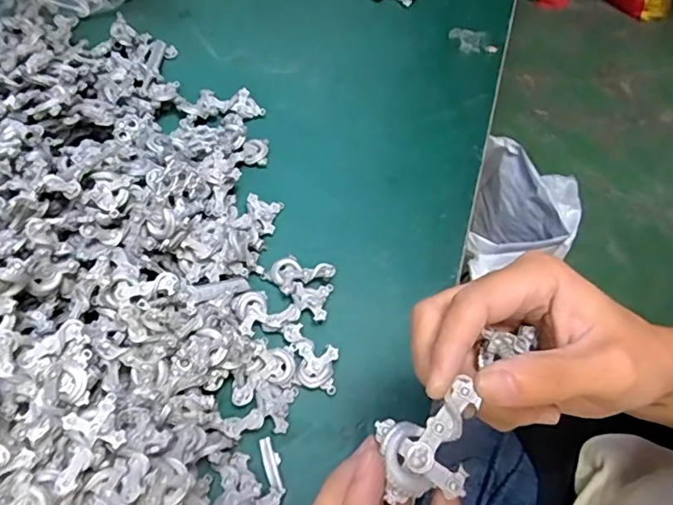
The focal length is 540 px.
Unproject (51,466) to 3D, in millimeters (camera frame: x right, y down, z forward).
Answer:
(-154, 115, 286)

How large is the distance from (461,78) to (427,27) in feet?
0.227

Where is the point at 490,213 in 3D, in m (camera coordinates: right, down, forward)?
(0.284, -0.073, 1.007)

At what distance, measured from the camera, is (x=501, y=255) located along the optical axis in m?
0.839

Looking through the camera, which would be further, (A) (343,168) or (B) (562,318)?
(A) (343,168)

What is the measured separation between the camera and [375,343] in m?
0.370

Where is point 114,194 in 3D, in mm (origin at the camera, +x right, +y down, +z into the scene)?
(-141, -37, 335)

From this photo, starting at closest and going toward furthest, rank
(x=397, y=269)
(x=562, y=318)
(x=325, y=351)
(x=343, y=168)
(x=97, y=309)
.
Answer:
(x=562, y=318)
(x=97, y=309)
(x=325, y=351)
(x=397, y=269)
(x=343, y=168)

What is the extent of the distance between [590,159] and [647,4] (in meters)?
0.729

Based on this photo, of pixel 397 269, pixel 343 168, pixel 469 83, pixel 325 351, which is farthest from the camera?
pixel 469 83

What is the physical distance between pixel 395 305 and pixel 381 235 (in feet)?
0.193

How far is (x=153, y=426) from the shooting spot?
0.981 ft

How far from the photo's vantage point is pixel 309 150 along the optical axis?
448mm

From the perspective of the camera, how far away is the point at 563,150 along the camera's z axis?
1412mm

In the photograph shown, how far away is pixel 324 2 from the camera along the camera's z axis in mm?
552

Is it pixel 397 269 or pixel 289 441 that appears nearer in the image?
pixel 289 441

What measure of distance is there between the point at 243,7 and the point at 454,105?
239 mm

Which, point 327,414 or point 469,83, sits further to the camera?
point 469,83

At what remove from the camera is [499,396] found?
0.639ft

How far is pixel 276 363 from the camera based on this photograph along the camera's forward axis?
1.145 ft

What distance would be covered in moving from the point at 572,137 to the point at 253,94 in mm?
1167

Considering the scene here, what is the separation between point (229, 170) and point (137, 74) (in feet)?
0.482

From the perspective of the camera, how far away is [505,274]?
0.213m
